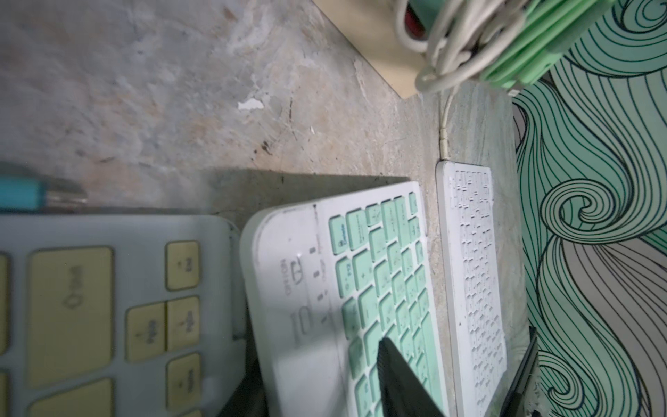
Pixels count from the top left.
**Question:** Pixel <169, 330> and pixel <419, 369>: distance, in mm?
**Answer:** 137 millimeters

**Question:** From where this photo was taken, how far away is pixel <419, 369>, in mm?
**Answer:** 141 millimeters

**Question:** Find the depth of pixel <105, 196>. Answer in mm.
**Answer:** 67 millimeters

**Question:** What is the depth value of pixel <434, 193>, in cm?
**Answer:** 20.9 centimeters

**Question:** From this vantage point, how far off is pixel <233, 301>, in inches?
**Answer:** 3.2 inches

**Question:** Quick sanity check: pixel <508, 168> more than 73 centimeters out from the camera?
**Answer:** no

